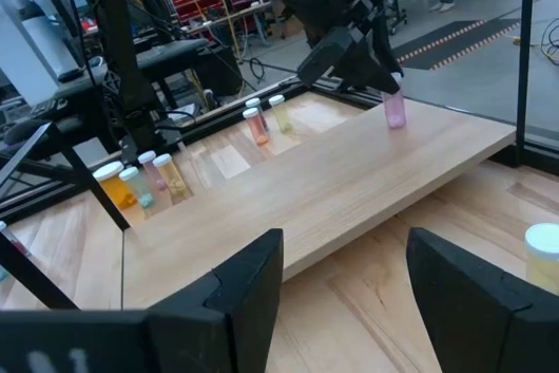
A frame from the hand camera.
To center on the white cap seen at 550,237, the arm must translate right.
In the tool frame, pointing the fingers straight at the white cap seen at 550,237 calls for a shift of 129 mm to the right and 46 mm down.
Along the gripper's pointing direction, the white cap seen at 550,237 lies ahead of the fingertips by 84 mm.
